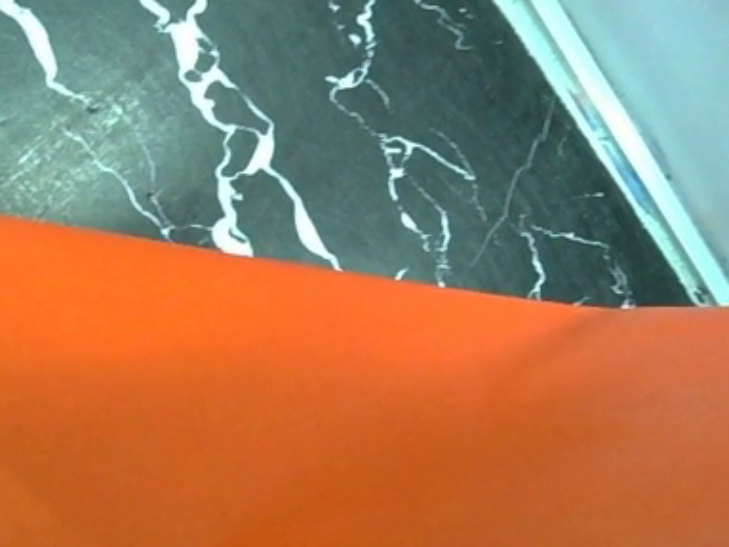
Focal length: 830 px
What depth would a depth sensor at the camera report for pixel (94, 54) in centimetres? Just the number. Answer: 28.4
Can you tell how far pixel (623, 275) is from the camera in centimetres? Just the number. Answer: 35.6
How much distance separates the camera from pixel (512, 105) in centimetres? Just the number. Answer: 33.7
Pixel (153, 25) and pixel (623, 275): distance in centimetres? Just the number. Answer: 21.4
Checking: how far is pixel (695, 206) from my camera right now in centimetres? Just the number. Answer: 36.7
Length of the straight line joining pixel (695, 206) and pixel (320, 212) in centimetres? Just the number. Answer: 17.1
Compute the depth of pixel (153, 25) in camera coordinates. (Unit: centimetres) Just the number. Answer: 29.0
